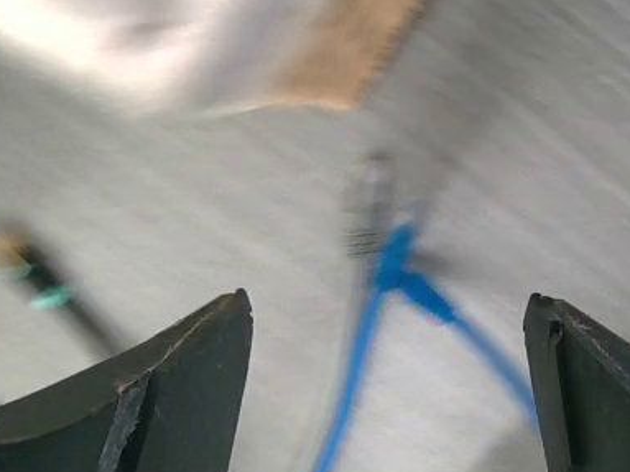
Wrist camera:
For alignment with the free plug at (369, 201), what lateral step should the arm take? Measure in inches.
The left-right offset of the free plug at (369, 201) with respect to the end effector is 0.5 inches to the left.
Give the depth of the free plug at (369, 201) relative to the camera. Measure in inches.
The estimated depth of the free plug at (369, 201) from the camera is 11.2 inches.
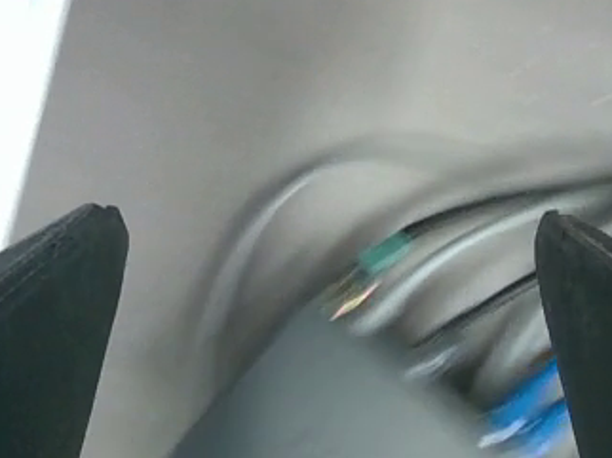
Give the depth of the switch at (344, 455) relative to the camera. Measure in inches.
The estimated depth of the switch at (344, 455) from the camera is 13.1 inches.
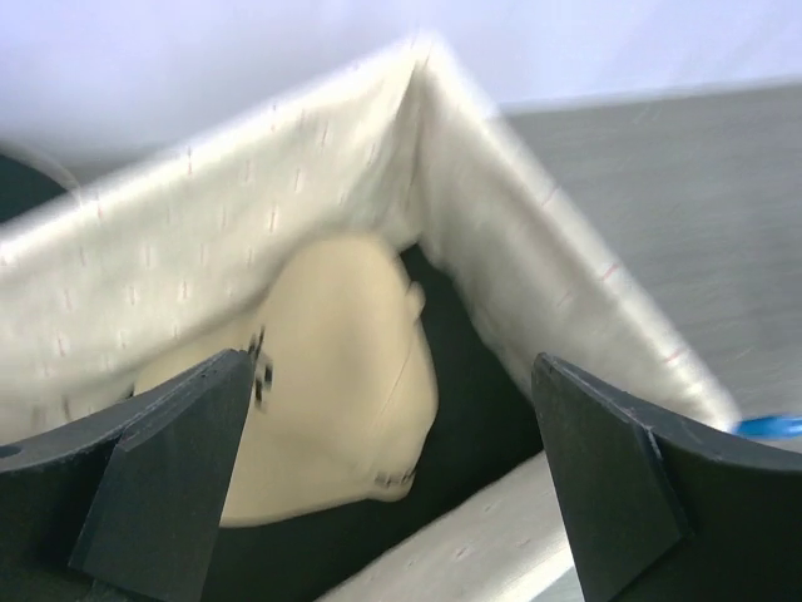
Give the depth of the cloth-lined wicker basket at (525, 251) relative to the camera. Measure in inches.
The estimated depth of the cloth-lined wicker basket at (525, 251) from the camera is 10.8 inches.
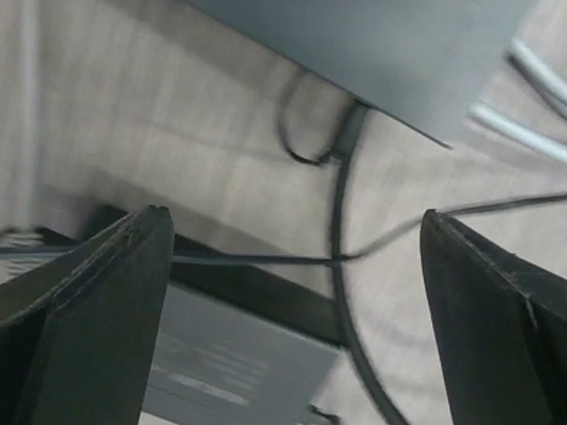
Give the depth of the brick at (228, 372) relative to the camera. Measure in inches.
The estimated depth of the brick at (228, 372) from the camera is 8.1 inches.
